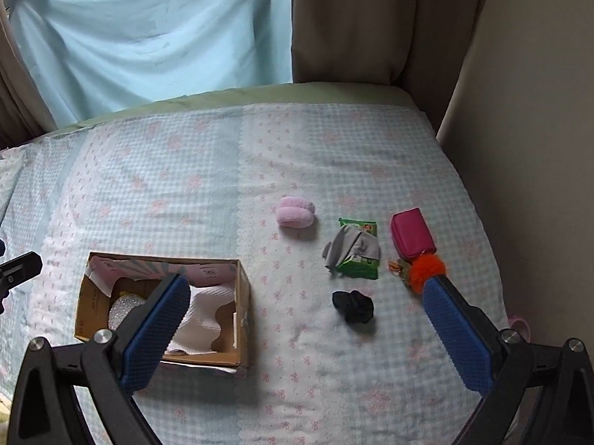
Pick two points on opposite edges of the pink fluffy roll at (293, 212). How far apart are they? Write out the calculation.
Actual span ≈ 7.5 cm
Edge pixels: (275, 211), (314, 214)
Apparent span = √((314 - 275)² + (214 - 211)²) = 39 px
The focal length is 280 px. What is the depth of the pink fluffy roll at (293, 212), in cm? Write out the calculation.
Distance = focal length · actual span / apparent span = 280 · 7.5 / 39 = 53.8 cm
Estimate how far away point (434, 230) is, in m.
0.54
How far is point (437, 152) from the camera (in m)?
0.67
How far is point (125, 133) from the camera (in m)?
0.74
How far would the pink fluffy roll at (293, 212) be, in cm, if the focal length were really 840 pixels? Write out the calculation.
Distance = focal length · actual span / apparent span = 840 · 7.5 / 39 = 161.5 cm
